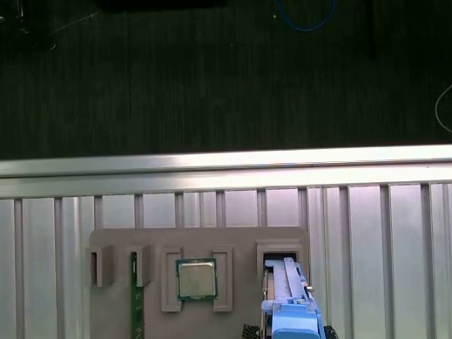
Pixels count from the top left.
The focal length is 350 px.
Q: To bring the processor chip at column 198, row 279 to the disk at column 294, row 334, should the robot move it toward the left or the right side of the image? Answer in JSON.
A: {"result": "right"}
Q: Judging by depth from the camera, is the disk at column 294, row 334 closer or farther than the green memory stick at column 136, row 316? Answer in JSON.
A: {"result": "closer"}
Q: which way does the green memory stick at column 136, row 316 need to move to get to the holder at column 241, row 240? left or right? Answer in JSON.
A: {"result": "right"}
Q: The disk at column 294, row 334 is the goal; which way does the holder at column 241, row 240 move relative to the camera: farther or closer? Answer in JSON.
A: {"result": "closer"}
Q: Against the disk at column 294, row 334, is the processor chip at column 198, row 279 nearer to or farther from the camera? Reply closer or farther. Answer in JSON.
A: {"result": "farther"}
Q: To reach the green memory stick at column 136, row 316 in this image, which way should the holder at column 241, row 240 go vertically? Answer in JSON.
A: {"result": "down"}
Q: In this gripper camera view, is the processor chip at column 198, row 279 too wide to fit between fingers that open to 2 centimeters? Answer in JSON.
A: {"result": true}
